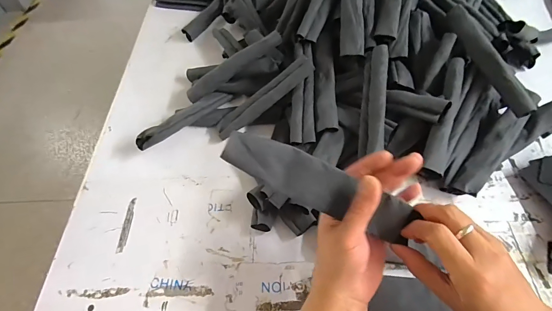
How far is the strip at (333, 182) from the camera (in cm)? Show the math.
Edge pixels: (228, 140), (405, 227)
True size ~ 18.3 cm
Size in the image = sqrt((405 - 228)**2 + (227 - 140)**2) = 197 px
Focal length ~ 310 px
Depth = focal length * true size / size in the image = 310 * 18.3 / 197 = 28.8 cm
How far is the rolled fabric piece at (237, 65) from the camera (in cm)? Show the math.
Edge pixels: (188, 97), (279, 34)
True size ~ 18.9 cm
Size in the image = sqrt((279 - 188)**2 + (97 - 34)**2) = 111 px
Depth = focal length * true size / size in the image = 310 * 18.9 / 111 = 52.8 cm
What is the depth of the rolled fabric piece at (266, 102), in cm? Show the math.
Edge pixels: (219, 135), (310, 61)
True size ~ 18.9 cm
Size in the image = sqrt((310 - 219)**2 + (135 - 61)**2) = 117 px
Depth = focal length * true size / size in the image = 310 * 18.9 / 117 = 50.1 cm
